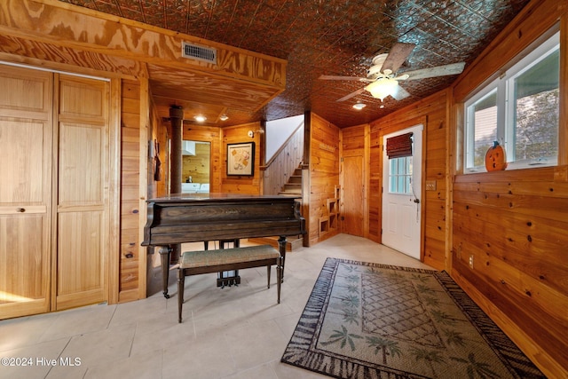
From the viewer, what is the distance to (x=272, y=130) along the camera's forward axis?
213 inches

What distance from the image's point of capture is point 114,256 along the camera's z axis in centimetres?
209

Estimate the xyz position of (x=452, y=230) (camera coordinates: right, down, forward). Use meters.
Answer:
(2.17, 0.53, 2.88)

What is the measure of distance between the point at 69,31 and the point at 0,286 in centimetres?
208

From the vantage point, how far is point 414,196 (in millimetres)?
3625

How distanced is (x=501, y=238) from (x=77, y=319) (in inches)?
140

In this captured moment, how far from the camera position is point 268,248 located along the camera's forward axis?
2240 millimetres

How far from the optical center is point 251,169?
507cm

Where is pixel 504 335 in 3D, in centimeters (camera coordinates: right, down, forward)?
(168, 111, 170)

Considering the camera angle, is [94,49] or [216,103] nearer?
[94,49]

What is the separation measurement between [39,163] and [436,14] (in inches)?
135

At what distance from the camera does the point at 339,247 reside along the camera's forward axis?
411 cm

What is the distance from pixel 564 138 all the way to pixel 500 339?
1457mm

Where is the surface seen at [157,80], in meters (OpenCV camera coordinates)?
(-1.28, -1.11, 2.27)

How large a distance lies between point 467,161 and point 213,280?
11.0 feet

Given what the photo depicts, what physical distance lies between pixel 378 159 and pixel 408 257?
6.36ft

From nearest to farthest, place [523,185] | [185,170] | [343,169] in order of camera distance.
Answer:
[523,185]
[343,169]
[185,170]

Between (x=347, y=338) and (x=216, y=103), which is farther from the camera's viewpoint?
(x=216, y=103)

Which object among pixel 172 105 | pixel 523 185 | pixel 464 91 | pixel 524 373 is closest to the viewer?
pixel 524 373

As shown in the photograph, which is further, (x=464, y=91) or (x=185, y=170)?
(x=185, y=170)

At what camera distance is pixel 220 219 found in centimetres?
203

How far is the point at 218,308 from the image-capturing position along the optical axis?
6.72 ft

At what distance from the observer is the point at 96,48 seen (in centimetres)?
174
